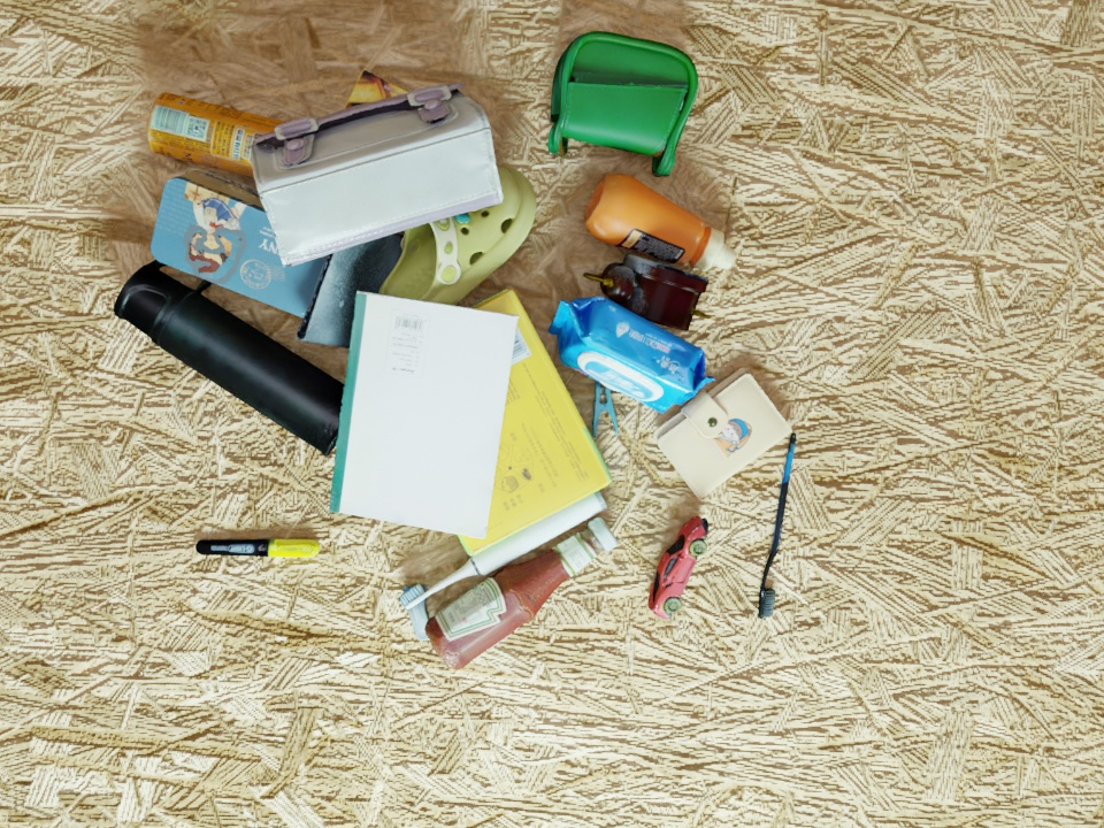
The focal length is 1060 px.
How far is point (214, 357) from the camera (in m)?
0.98
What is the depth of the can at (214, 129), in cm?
99.4
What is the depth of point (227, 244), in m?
0.96
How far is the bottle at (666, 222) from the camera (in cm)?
100.1
